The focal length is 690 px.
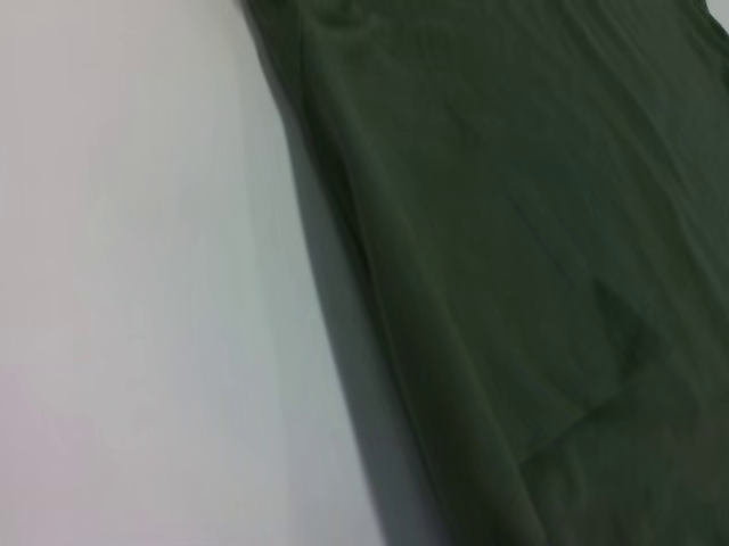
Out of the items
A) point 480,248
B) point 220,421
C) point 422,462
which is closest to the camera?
point 220,421

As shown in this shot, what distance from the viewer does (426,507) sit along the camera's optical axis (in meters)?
0.211

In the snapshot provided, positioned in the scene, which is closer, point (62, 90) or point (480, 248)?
point (62, 90)

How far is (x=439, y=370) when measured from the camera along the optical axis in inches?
8.86

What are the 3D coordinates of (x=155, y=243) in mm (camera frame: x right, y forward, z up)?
(-57, 196, 9)

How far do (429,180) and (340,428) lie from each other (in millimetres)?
115

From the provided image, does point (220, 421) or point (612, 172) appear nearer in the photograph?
point (220, 421)

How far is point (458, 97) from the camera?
1.038 feet

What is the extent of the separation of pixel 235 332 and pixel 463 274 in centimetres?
9.9

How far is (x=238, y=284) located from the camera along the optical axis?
0.676ft

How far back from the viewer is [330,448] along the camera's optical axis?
199 mm

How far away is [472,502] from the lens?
0.217 m

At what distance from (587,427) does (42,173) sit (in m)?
0.204

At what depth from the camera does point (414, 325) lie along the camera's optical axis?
22.9 cm

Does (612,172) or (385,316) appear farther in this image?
(612,172)

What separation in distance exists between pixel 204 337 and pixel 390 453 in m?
0.067

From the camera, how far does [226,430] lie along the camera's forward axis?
184 mm

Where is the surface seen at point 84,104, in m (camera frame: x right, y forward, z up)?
(-0.079, 0.204, 0.051)

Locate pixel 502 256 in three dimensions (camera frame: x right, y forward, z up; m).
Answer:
(0.059, 0.280, 0.008)

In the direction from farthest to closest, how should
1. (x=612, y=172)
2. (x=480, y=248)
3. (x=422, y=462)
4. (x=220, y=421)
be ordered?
(x=612, y=172)
(x=480, y=248)
(x=422, y=462)
(x=220, y=421)

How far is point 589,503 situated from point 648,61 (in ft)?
1.106

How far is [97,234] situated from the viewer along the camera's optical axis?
7.38 inches

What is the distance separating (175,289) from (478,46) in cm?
22.5
